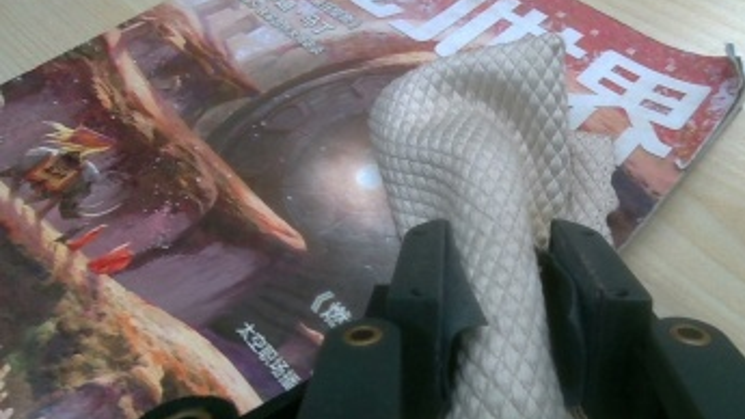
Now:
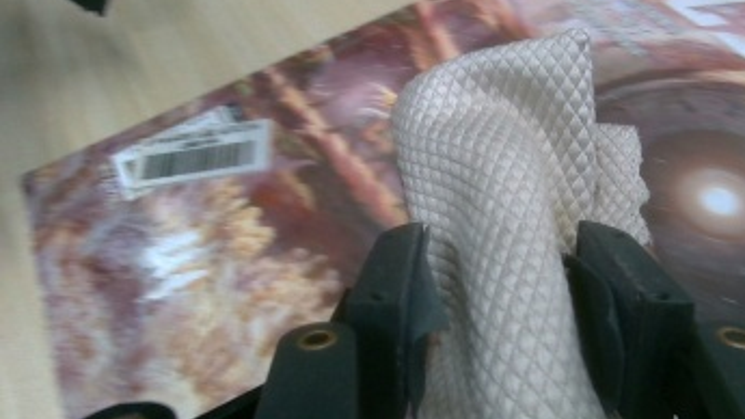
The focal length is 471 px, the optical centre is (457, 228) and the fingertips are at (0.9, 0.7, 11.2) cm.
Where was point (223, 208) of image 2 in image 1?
out of view
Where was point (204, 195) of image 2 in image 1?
out of view
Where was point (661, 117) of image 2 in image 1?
[329, 108]
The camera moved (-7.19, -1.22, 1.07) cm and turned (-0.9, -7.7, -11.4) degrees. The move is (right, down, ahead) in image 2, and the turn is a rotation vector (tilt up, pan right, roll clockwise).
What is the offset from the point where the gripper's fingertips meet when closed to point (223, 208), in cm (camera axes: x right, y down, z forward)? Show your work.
Same point in image 1: out of view, so can't triangulate
Depth ~ 12.9 cm
Right of the camera = (x - centre x) * depth / focal length = (223 - 457) * 12.9 / 471 = -6.4 cm
Down from the camera = (y - centre y) * depth / focal length = (208 - 228) * 12.9 / 471 = -0.5 cm
From the fingertips = (right, down, depth) - fingertips = (-6.4, -0.5, 12.9) - (0.9, 0.7, 11.2) = (-7.3, -1.2, 1.7) cm
Between the fingers? no
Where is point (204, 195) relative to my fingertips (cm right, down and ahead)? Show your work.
Same point in image 1: out of view, so can't triangulate
Depth ~ 13.1 cm
Right of the camera = (x - centre x) * depth / focal length = (204 - 457) * 13.1 / 471 = -7.0 cm
Down from the camera = (y - centre y) * depth / focal length = (195 - 228) * 13.1 / 471 = -0.9 cm
From the fingertips = (right, down, depth) - fingertips = (-7.0, -0.9, 13.1) - (0.9, 0.7, 11.2) = (-7.9, -1.6, 1.9) cm
Between the fingers? no
